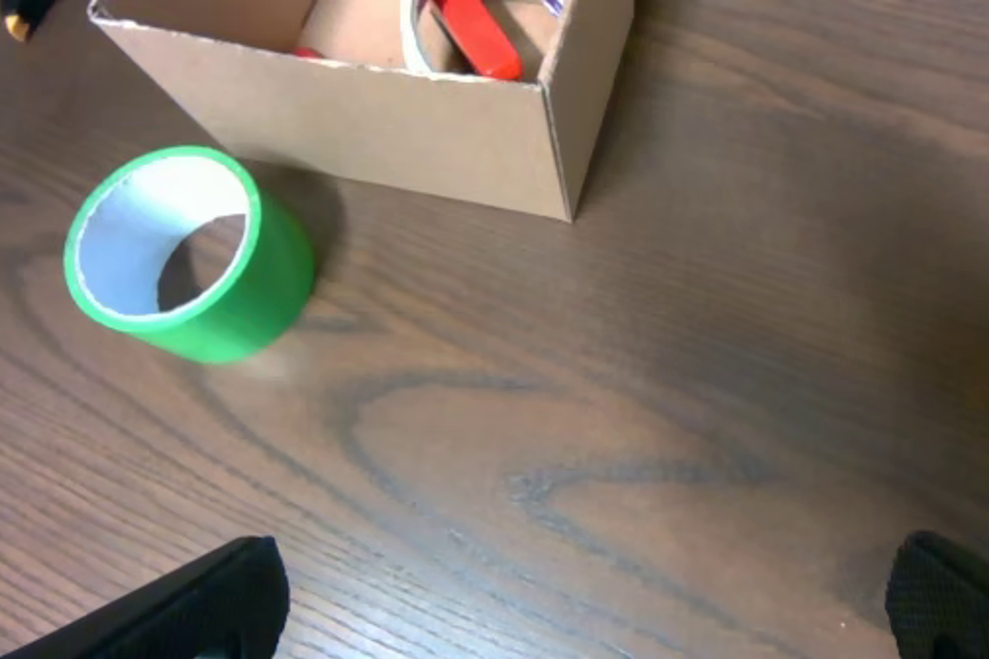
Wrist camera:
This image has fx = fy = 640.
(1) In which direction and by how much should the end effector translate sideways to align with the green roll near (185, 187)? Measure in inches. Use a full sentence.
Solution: The lateral move that lines the hand up with the green roll near (185, 187) is 7.6 inches to the left.
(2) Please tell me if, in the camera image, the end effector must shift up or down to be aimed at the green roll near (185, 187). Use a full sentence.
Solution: Judging by the wrist camera, the tool tip reaches alignment with the green roll near (185, 187) by moving up.
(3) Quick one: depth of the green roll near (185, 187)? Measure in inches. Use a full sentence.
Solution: From the look of it, the green roll near (185, 187) is 11.9 inches from the camera.
